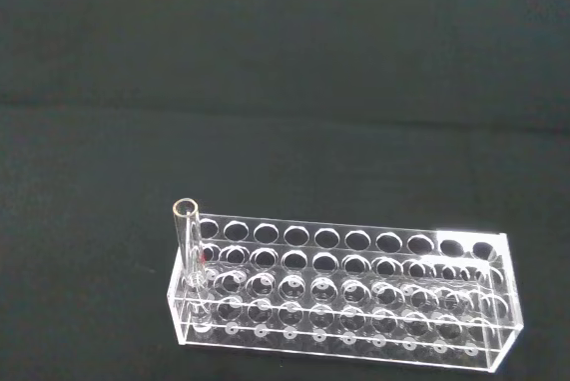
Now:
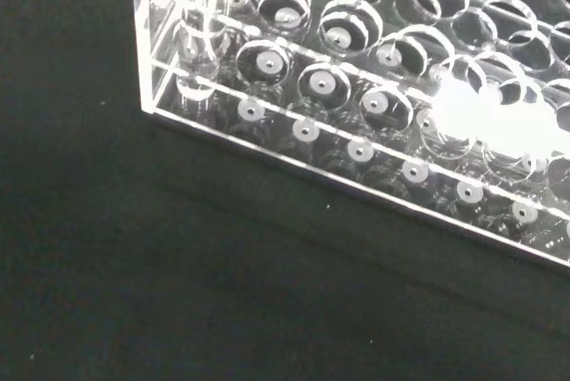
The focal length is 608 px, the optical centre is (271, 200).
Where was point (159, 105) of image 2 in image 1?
[186, 340]
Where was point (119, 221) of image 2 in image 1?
out of view
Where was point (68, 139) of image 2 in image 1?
[147, 369]
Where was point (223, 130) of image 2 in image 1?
[220, 343]
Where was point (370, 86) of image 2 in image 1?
[281, 305]
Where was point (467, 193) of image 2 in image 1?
[350, 340]
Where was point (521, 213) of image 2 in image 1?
[380, 343]
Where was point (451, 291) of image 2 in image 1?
out of view
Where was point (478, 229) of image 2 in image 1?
[360, 357]
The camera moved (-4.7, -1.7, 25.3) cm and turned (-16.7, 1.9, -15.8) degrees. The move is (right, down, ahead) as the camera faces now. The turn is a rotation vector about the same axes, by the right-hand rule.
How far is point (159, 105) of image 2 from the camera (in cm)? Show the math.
Same point in image 1: (186, 340)
Lens distortion: small
With the camera's turn undone = (186, 340) rotated by (16.7, -1.9, 15.8) degrees = (157, 132)
Shift in y = 132 - 105 = 27 px
Pixels from centre = 132 - 200 = -68 px
Depth = (focal length × move down - pixels from centre × move ahead) / shift = (608 × (-1.7) - (-68) × 25.3) / 27 = (-1033.6 - (-1720.4)) / 27 = 686.8 / 27 = 25.4 cm
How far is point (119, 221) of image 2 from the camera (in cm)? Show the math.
Same point in image 1: out of view, so can't triangulate
Depth by eye ≈ 22.9 cm
